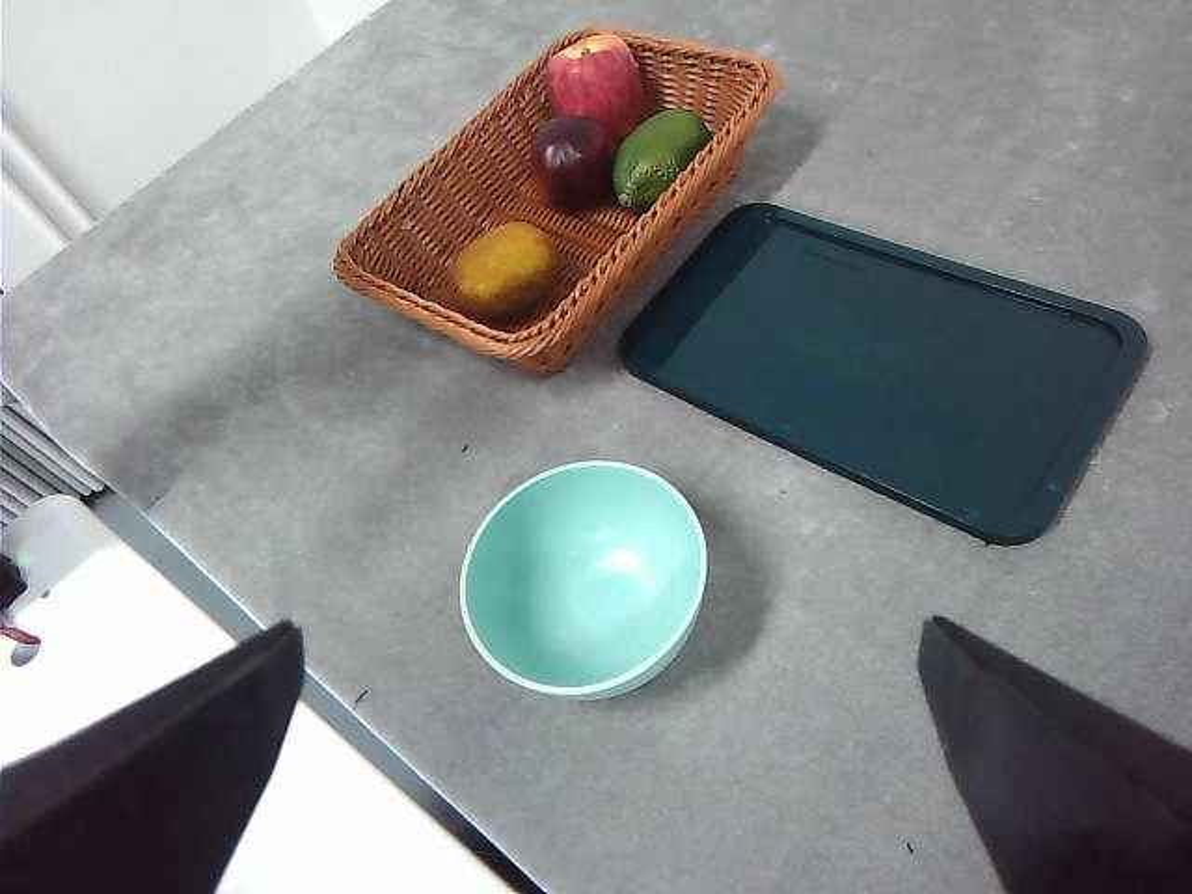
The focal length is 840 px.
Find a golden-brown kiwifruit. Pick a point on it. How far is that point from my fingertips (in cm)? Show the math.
Where the fingertips would meet: at (617, 646), depth: about 12.3 cm
Golden-brown kiwifruit: at (505, 270), depth: about 53.1 cm
Ahead = object depth - fingertip depth = 53.1 - 12.3 = 40.8 cm
Right of the fingertips: about -6.7 cm
Down from the fingertips: about -14.0 cm
Total distance = sqrt(ahead^2 + right^2 + down^2) = sqrt(40.8^2 + (-6.7)^2 + (-14.0)^2) = 43.7 cm
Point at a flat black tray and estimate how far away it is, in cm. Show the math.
Location: (885, 364)
Edges: (688, 259), (1096, 446)
Size in pixels = sqrt((1096 - 688)^2 + (446 - 259)^2) = 449 px
Actual size: about 26.7 cm
Distance = focal length * actual size / size in pixels = 840 * 26.7 / 449 = 50.0 cm
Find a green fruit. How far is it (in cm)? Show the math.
Location: (662, 157)
Edges: (615, 195), (696, 114)
Size in pixels = sqrt((696 - 615)^2 + (195 - 114)^2) = 115 px
Actual size: about 7.4 cm
Distance = focal length * actual size / size in pixels = 840 * 7.4 / 115 = 54.1 cm
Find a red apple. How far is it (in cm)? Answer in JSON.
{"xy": [596, 79], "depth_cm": 58.6}
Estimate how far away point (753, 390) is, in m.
0.494
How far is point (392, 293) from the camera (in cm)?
52.5
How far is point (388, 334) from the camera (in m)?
0.589
